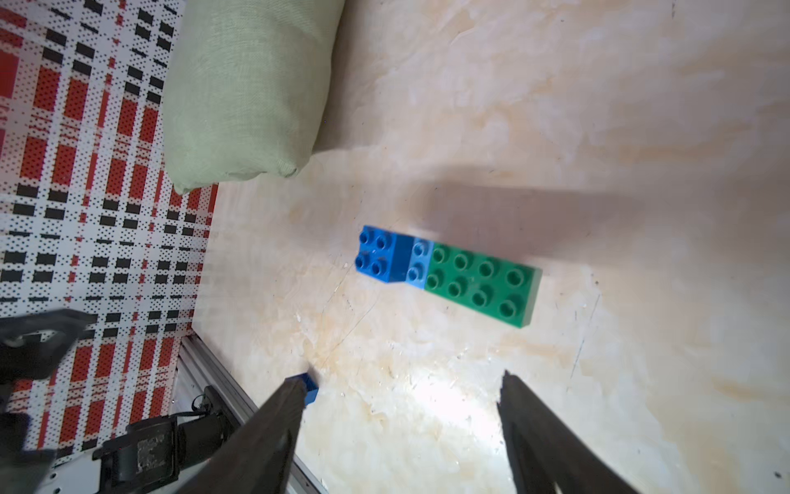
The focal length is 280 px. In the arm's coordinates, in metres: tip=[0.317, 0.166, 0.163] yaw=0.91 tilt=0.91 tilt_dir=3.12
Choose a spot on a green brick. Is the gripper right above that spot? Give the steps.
Green brick: pixel (486, 283)
Spot straight below the gripper: (520, 351)
Error right in the picture ≈ 0.005 m (measured in the arm's xy plane; from this camera angle, the point appears left of the landing spot)
Error up in the picture ≈ 0.042 m
Picture right, in the arm's axes = (cos(yaw), sin(yaw)) = (cos(0.91), sin(0.91)) = (0.614, 0.790)
Picture up, in the arm's axes = (-sin(yaw), cos(yaw)) = (-0.790, 0.614)
Move = error right · picture right + error up · picture up = 0.005 · (0.614, 0.790) + 0.042 · (-0.790, 0.614) = (-0.030, 0.030) m
Target = tip + move = (0.317, 0.166) + (-0.030, 0.030) = (0.287, 0.196) m
Distance to move = √((-0.030)² + 0.030²) = 0.042 m
Lined up (within 0.02 m)? 0.042 ≥ 0.02, so no
